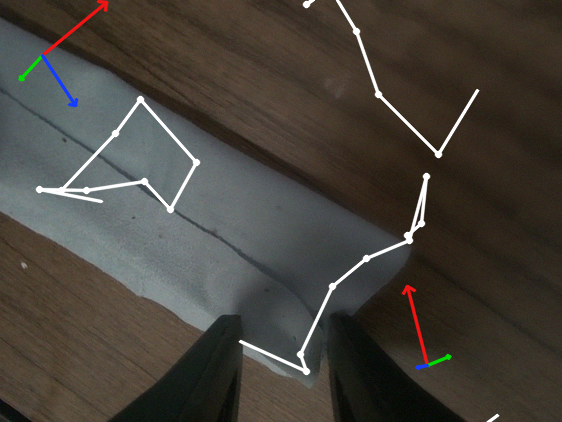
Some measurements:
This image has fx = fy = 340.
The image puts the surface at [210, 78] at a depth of 82 mm.
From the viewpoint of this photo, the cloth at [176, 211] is 95 mm away.
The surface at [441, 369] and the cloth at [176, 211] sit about 84 mm from each other.
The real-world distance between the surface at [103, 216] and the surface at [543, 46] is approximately 113 mm.
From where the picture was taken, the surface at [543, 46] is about 63 mm away.
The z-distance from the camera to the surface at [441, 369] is 92 mm.
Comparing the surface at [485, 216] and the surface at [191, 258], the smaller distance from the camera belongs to the surface at [485, 216].
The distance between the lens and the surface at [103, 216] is 101 mm.
